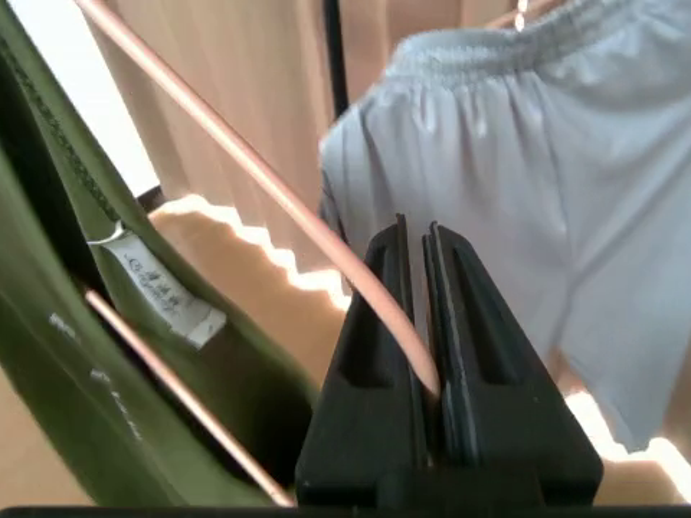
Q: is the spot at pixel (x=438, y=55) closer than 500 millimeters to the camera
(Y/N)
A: Y.
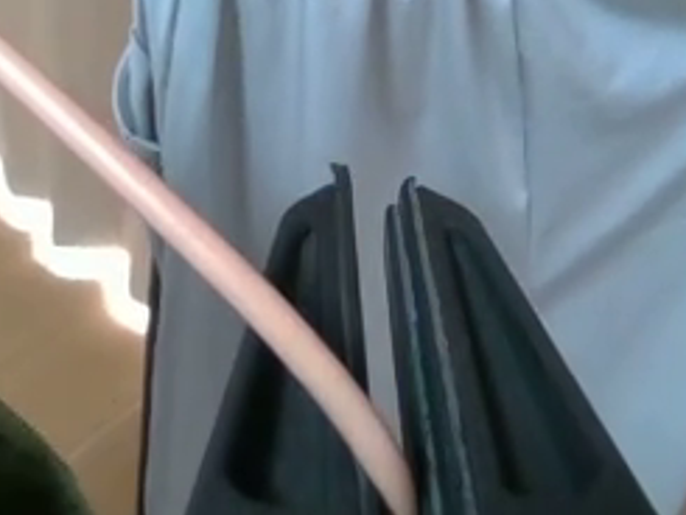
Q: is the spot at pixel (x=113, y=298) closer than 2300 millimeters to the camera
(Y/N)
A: Y.
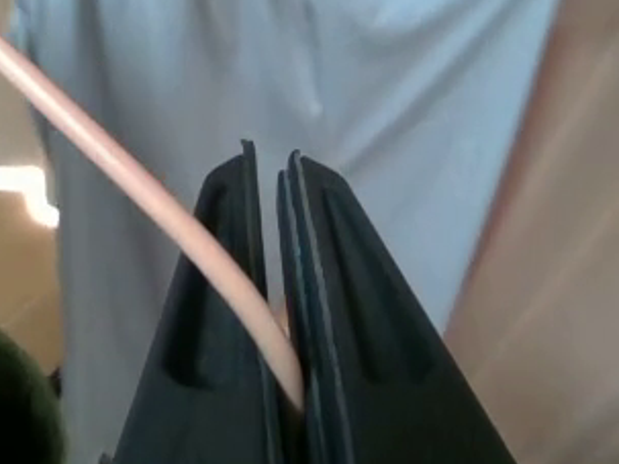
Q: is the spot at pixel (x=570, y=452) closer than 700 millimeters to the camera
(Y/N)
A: N.
